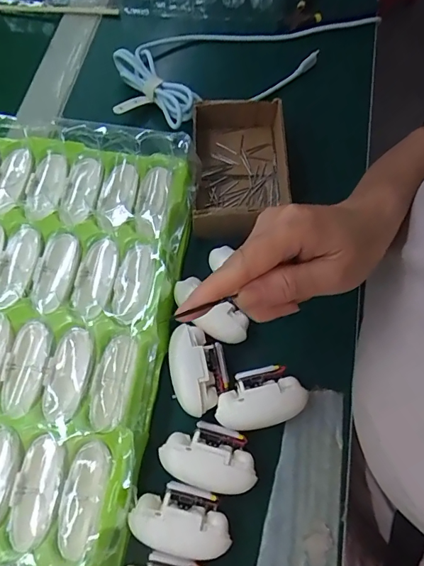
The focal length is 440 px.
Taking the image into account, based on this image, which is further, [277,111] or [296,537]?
[277,111]

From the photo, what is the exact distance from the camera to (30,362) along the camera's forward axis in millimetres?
311

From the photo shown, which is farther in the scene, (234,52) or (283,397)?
(234,52)

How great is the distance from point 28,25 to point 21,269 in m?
0.322

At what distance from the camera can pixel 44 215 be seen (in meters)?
0.355

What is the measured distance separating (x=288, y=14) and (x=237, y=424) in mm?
433

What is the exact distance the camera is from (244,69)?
46.3 centimetres

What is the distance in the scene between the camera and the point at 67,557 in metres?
0.263

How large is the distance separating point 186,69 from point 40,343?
322 millimetres

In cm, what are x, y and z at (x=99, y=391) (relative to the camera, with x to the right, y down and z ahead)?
(-7.9, 7.6, 30.7)

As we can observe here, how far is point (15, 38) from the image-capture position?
0.488 metres

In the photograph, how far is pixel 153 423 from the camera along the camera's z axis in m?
0.307

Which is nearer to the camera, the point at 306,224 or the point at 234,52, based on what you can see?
the point at 306,224

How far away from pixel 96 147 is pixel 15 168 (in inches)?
2.85

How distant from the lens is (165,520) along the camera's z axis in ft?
0.891

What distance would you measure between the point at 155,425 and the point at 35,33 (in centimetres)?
45.7

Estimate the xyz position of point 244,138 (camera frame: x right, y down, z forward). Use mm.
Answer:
(31, -137, 412)

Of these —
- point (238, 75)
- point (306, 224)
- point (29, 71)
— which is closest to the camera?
point (306, 224)

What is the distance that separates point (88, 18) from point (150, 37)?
0.259ft

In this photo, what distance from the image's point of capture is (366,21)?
0.482m

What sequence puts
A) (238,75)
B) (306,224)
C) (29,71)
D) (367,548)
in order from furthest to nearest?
1. (29,71)
2. (238,75)
3. (367,548)
4. (306,224)

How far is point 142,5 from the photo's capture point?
478 millimetres

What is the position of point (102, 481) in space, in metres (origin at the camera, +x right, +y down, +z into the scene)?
(-0.071, 0.129, 0.283)
